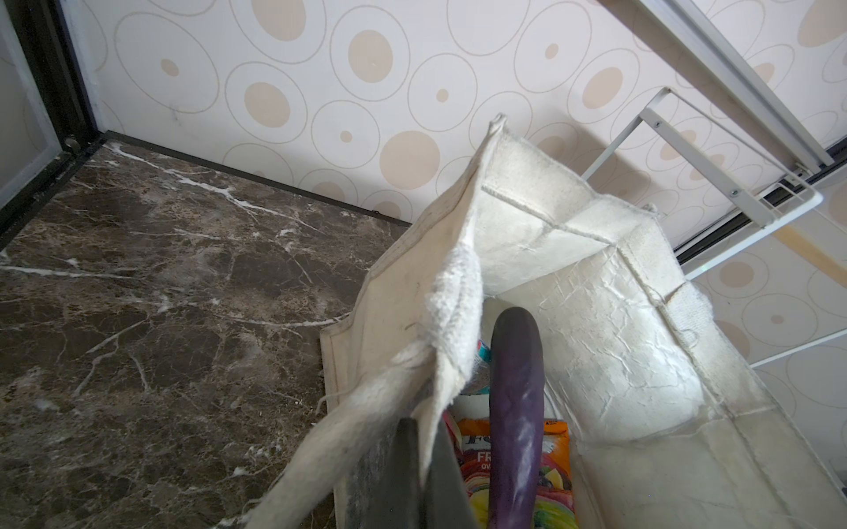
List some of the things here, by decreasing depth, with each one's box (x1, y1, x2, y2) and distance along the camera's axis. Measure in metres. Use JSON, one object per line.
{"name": "orange snack package", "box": [444, 412, 578, 529], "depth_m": 0.231}
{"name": "purple eggplant", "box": [488, 307, 545, 529], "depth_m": 0.229}

